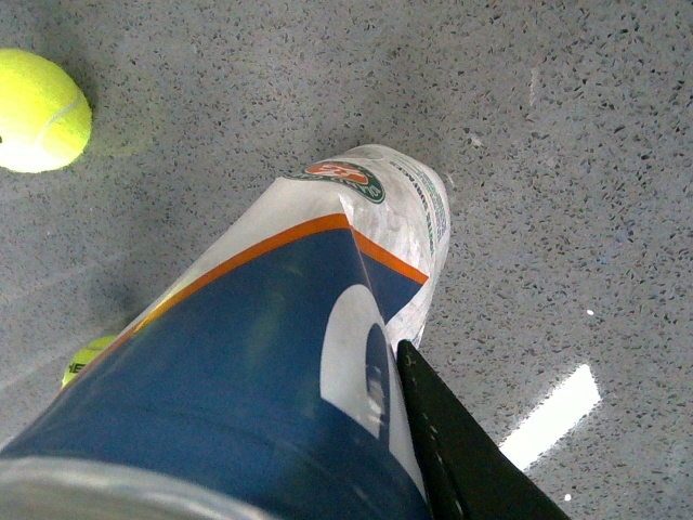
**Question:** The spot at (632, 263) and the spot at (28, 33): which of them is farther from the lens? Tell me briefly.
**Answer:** It would be the spot at (28, 33).

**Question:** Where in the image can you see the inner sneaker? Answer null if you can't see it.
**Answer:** null

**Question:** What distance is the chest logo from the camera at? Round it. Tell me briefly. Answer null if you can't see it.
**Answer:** null

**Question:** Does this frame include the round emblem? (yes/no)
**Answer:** yes

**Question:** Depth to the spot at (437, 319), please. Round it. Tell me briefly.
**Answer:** The depth is 10 in.

